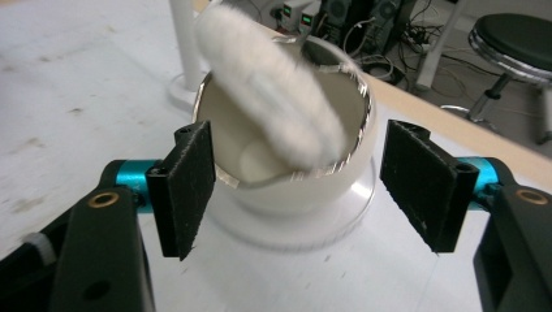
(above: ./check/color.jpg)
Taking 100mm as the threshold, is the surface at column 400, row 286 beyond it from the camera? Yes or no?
Yes.
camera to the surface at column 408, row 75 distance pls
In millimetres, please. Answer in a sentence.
The camera's distance to the surface at column 408, row 75 comes out to 1524mm.
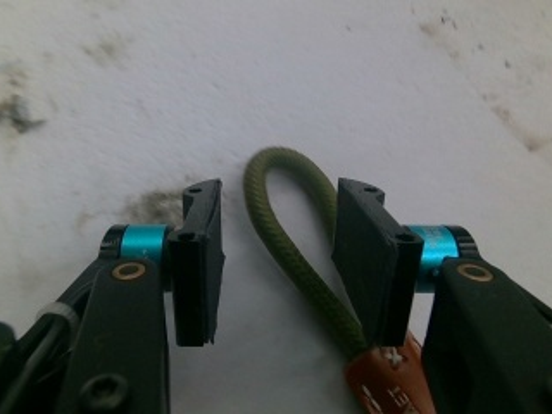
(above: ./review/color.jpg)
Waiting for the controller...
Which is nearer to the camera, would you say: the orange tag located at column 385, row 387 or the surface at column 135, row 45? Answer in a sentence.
Of the orange tag located at column 385, row 387 and the surface at column 135, row 45, the lower depth value goes to the orange tag located at column 385, row 387.
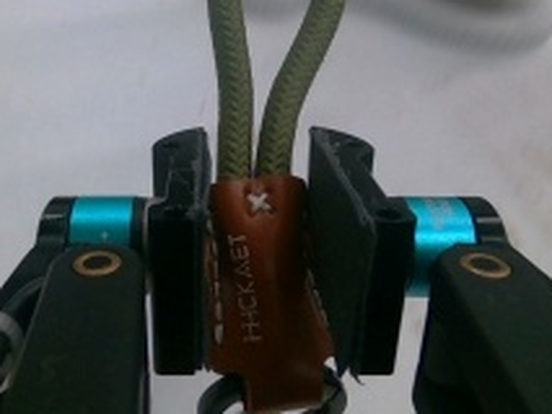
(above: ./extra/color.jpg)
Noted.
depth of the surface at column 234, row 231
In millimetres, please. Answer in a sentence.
The camera is separated from the surface at column 234, row 231 by 101mm.
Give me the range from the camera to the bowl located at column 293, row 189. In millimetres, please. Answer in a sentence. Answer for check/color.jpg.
The distance from the camera to the bowl located at column 293, row 189 is 165mm.
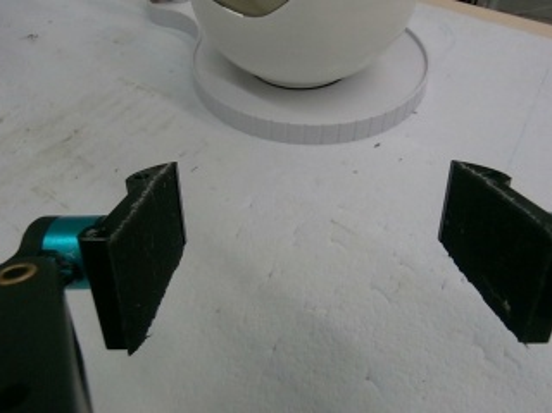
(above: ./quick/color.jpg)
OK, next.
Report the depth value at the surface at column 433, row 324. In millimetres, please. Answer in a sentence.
The surface at column 433, row 324 is at a depth of 157mm.
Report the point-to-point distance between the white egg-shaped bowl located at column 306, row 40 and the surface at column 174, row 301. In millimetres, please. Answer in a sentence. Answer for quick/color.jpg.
The direct distance between the white egg-shaped bowl located at column 306, row 40 and the surface at column 174, row 301 works out to 140mm.
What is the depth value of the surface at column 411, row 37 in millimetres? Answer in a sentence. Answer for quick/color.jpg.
The picture puts the surface at column 411, row 37 at a depth of 280mm.
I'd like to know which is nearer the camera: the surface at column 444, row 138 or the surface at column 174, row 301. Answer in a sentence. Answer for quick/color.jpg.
The nearer to the camera, of the surface at column 444, row 138 and the surface at column 174, row 301, is the surface at column 174, row 301.
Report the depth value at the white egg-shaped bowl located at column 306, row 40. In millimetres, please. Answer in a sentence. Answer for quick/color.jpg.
Measured from the camera, the white egg-shaped bowl located at column 306, row 40 is 186mm away.
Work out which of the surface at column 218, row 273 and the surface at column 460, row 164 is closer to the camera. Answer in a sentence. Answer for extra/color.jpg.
Between the surface at column 218, row 273 and the surface at column 460, row 164, the one that comes first in depth is the surface at column 218, row 273.
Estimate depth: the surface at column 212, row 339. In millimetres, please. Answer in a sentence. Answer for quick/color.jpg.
From where the picture was taken, the surface at column 212, row 339 is about 155mm away.
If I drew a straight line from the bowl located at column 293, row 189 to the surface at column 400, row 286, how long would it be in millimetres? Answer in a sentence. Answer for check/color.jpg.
In the real scene, the bowl located at column 293, row 189 and the surface at column 400, row 286 are separated by 126mm, point to point.
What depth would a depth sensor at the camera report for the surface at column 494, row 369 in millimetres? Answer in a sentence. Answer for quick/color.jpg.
The surface at column 494, row 369 sits 145mm from the camera.
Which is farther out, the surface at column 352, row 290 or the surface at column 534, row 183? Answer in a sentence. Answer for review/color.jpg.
Of the two, the surface at column 352, row 290 and the surface at column 534, row 183, the farther is the surface at column 534, row 183.
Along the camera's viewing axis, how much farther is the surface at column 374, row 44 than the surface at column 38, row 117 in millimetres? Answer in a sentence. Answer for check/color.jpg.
The distance from the camera to the surface at column 374, row 44 exceeds that to the surface at column 38, row 117 by 1287mm.
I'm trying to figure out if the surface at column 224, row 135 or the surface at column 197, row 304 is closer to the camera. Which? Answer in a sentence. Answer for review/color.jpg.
Depth-wise, of the surface at column 224, row 135 and the surface at column 197, row 304, the nearer is the surface at column 197, row 304.
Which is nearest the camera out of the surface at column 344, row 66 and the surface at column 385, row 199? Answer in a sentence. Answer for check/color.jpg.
From the camera's viewpoint, the closer of the surface at column 344, row 66 and the surface at column 385, row 199 is the surface at column 344, row 66.
